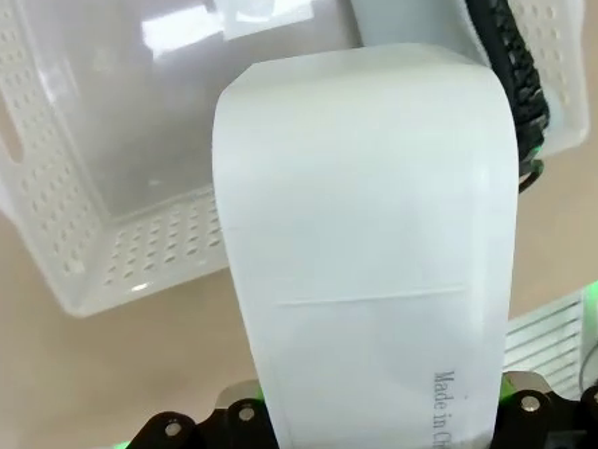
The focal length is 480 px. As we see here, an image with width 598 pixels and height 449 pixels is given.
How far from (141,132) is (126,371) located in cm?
18.4

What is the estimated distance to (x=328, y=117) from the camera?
0.07 m

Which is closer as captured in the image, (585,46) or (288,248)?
(288,248)

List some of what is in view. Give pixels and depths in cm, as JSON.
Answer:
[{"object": "white box", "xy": [363, 261], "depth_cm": 7.6}, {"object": "basket", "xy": [108, 261], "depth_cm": 25.4}]

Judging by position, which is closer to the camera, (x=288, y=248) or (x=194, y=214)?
(x=288, y=248)

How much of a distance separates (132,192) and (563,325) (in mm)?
593

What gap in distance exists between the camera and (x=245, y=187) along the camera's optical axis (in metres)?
0.07

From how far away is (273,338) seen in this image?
8.4cm

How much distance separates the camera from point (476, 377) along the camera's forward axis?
0.08 metres

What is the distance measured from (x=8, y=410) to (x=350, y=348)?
1.286 feet

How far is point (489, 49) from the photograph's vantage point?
171mm

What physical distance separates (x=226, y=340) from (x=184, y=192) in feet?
0.39

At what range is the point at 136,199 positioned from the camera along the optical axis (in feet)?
0.94

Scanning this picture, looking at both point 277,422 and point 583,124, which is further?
point 583,124

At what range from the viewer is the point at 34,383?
13.22 inches

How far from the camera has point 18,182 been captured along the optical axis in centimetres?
20.7

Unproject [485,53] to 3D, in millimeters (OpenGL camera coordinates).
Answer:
(73, 68, -174)

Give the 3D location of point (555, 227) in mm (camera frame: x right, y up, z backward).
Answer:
(204, -3, -350)
